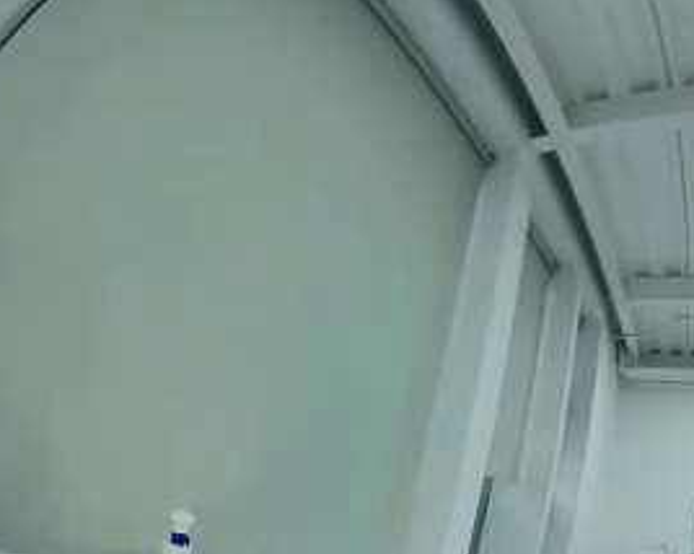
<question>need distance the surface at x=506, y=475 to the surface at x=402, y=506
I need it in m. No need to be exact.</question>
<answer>0.93m</answer>
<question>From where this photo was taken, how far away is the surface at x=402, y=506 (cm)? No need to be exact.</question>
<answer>114cm</answer>
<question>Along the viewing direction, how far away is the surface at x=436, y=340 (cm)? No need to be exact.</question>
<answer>138cm</answer>
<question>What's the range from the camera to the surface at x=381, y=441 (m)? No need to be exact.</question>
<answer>1.12m</answer>
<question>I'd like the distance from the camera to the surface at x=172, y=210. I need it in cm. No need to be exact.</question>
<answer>81cm</answer>
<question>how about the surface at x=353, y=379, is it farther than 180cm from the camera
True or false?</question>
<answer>false</answer>
